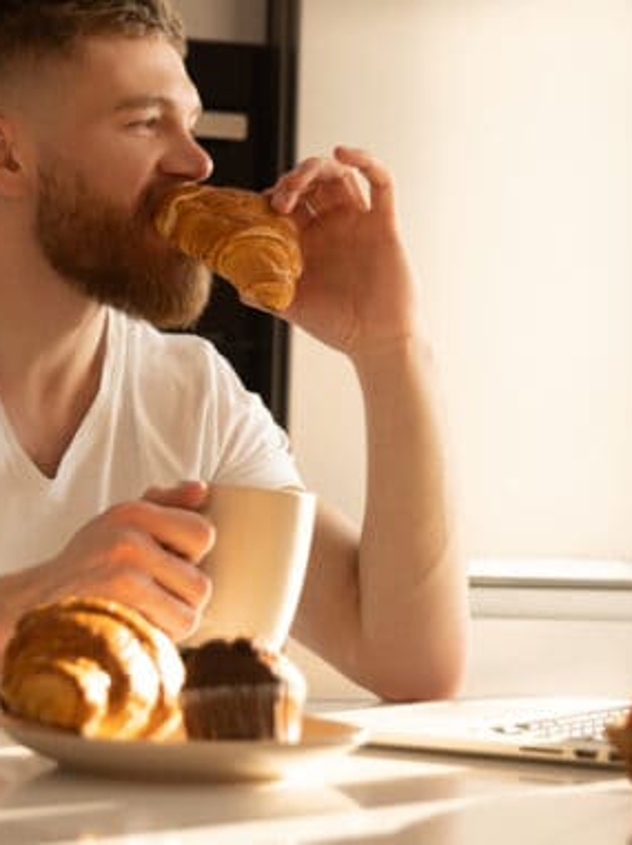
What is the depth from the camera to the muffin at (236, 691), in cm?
98.3
